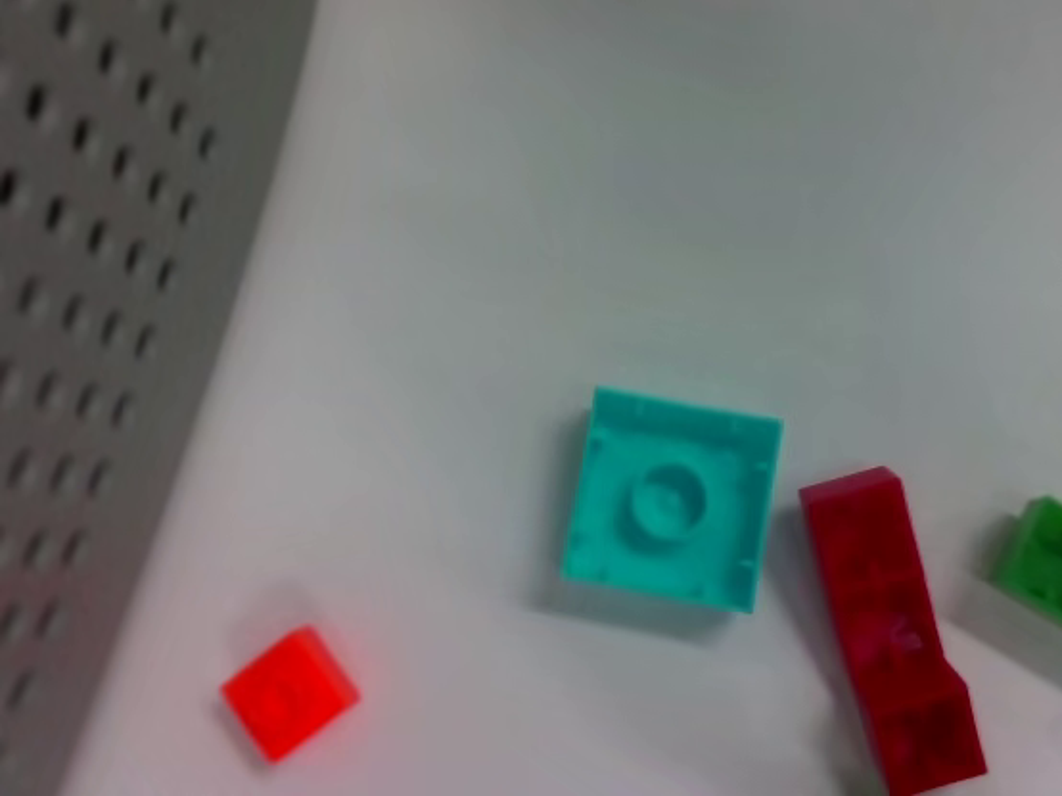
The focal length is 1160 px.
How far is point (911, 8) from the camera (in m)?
0.209
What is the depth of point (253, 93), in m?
0.185
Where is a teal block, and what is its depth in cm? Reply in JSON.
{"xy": [671, 509], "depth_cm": 19.3}
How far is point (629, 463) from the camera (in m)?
0.194
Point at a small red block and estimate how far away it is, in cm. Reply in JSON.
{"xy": [292, 691], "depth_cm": 19.0}
